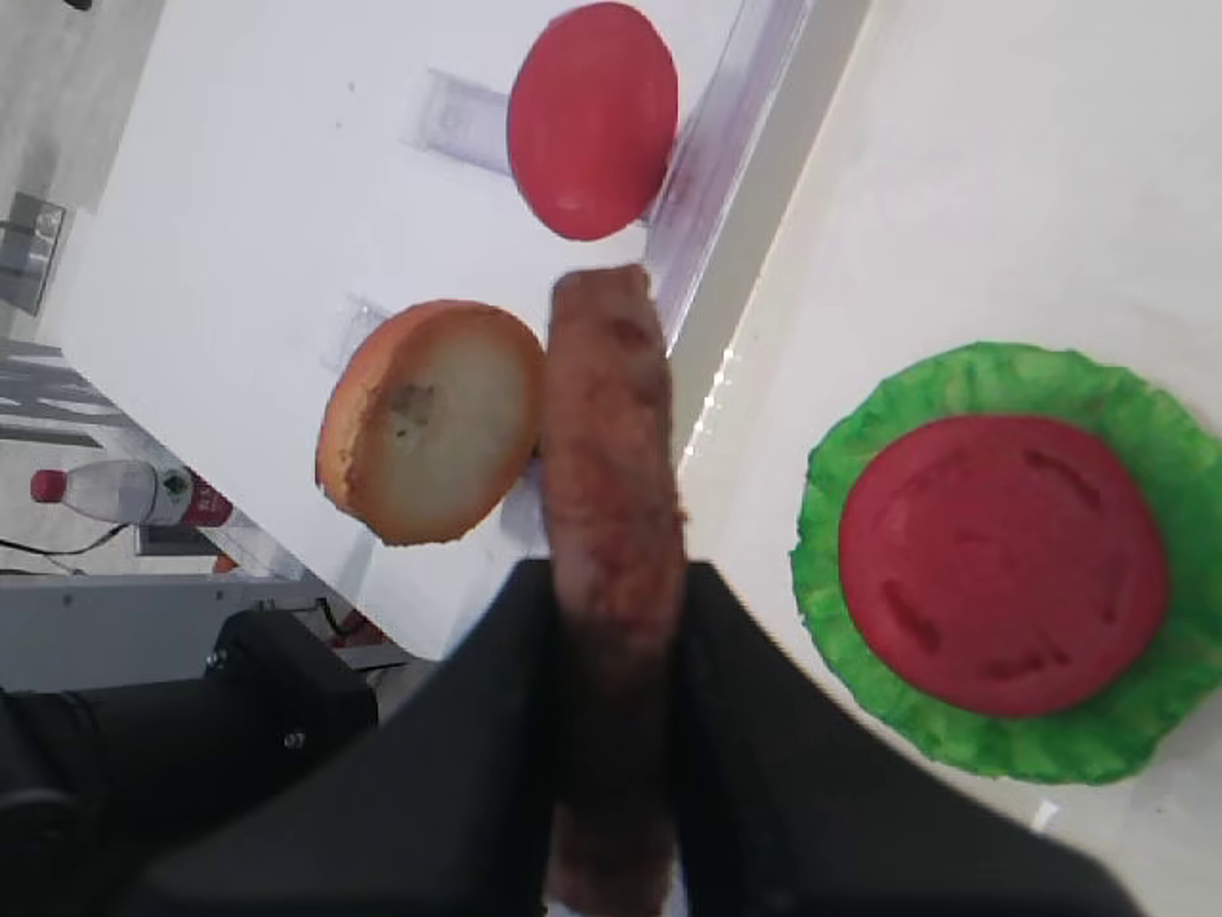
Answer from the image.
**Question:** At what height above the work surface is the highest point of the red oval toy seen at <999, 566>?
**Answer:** Roughly 3.7 centimetres

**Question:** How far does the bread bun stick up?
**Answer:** Roughly 10.2 centimetres

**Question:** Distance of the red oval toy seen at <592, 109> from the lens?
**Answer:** Roughly 31.4 centimetres

